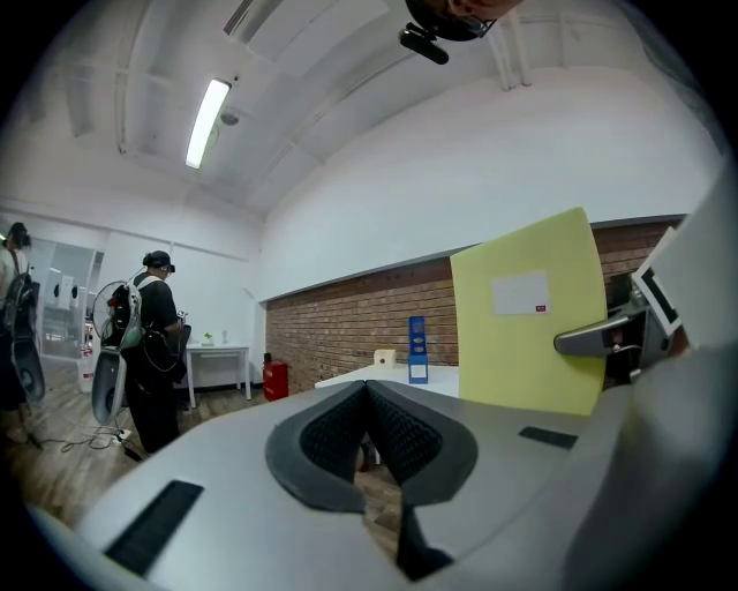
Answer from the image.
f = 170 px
How far from the camera would you say the spot at pixel (441, 382) is? Reply in plain English.
69.0 centimeters.
In the actual world, the spot at pixel (503, 229) is how far from the blue file holder seen at (415, 350)? Reply in plain English.
Estimated: 81.2 centimeters.
